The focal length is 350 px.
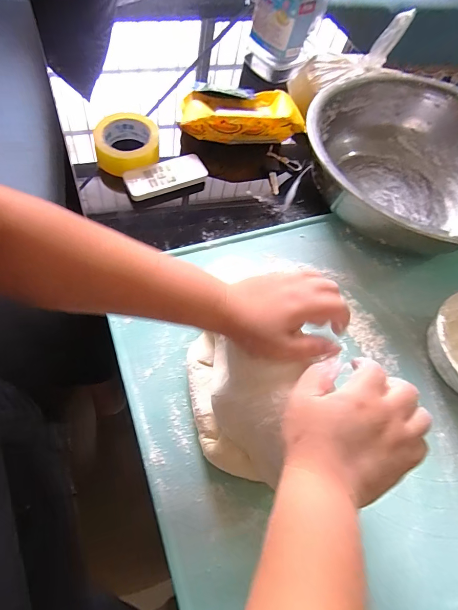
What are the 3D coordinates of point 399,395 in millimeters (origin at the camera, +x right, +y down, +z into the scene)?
(127, 69, 303)

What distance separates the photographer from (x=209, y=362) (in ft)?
1.35

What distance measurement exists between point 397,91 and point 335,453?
613 millimetres

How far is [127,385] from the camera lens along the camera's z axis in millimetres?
406

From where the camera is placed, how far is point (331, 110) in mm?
581

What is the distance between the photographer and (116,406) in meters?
0.81

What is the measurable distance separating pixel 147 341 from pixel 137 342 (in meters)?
0.01

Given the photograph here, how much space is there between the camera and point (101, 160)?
0.53m

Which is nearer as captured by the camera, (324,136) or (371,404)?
(371,404)

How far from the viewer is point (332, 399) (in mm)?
287

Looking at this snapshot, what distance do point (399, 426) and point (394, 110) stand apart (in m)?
0.58

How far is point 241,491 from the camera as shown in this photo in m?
0.39

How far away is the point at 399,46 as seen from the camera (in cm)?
123.2

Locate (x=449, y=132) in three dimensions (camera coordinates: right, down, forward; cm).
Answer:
(36.4, -29.9, 64.7)

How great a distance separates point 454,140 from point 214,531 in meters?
0.70

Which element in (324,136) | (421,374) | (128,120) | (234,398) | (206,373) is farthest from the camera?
(324,136)

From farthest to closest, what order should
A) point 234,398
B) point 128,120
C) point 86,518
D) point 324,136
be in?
1. point 86,518
2. point 324,136
3. point 128,120
4. point 234,398

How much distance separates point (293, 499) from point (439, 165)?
0.65 metres

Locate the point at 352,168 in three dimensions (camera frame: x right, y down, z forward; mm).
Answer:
(206, -243, 640)

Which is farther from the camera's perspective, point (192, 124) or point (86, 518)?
point (86, 518)

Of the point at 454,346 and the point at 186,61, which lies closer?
the point at 454,346

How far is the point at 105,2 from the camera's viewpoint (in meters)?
0.92

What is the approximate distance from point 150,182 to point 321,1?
52.2 cm
